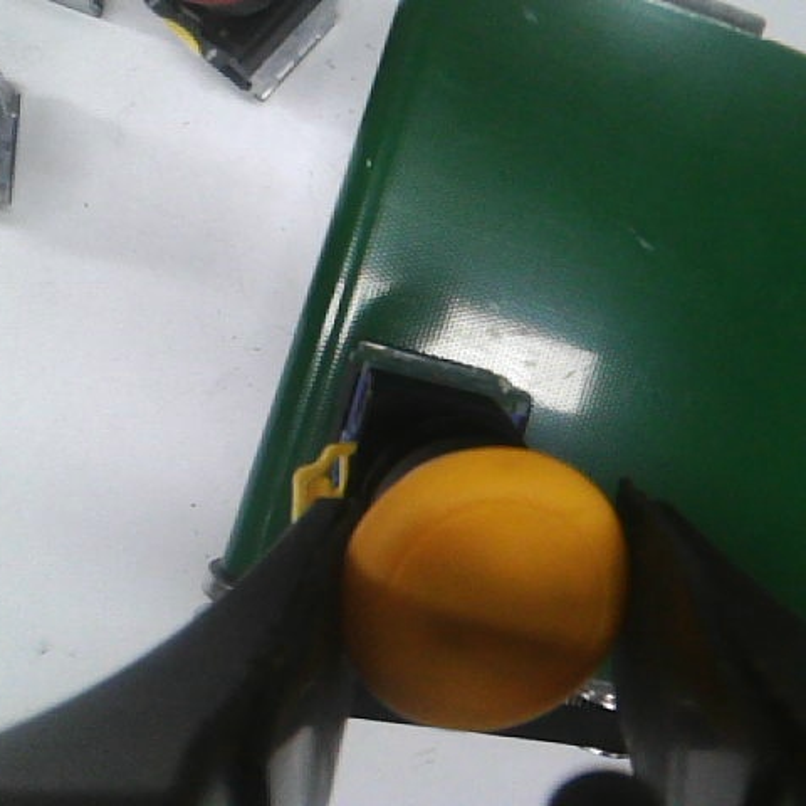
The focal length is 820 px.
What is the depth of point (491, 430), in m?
0.15
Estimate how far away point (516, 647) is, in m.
0.10
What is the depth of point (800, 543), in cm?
19.5
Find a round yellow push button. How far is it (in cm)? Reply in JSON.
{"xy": [487, 566], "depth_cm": 10.4}
